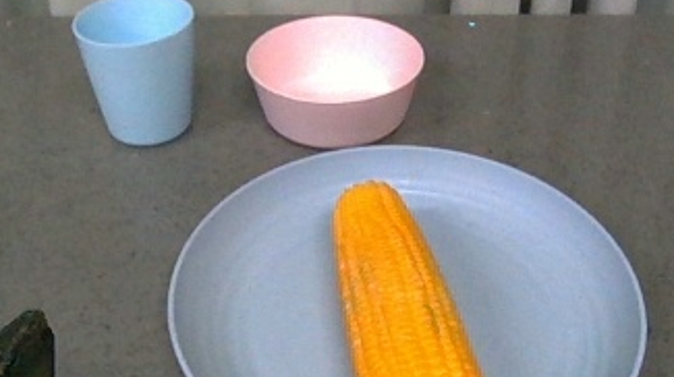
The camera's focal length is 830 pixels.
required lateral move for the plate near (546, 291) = right
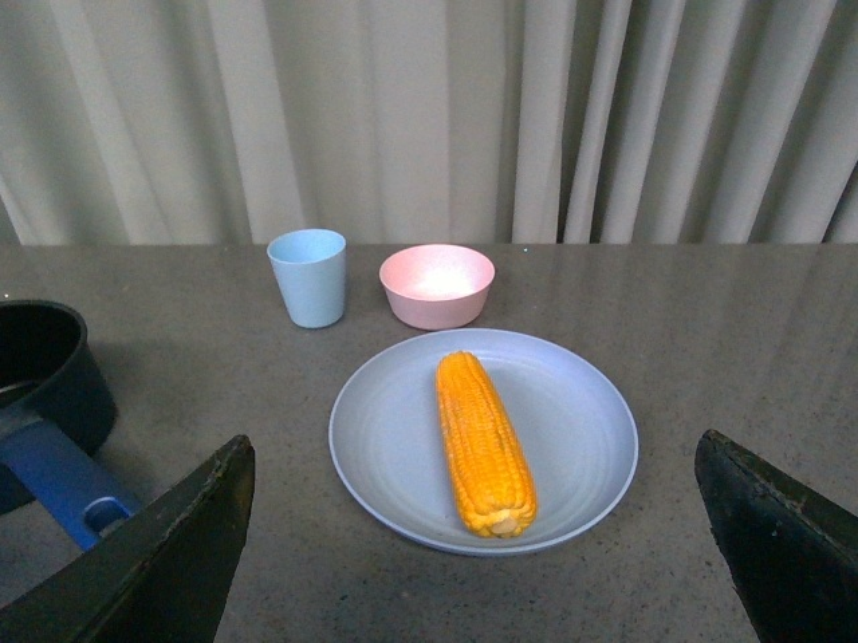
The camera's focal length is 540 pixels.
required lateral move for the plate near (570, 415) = right
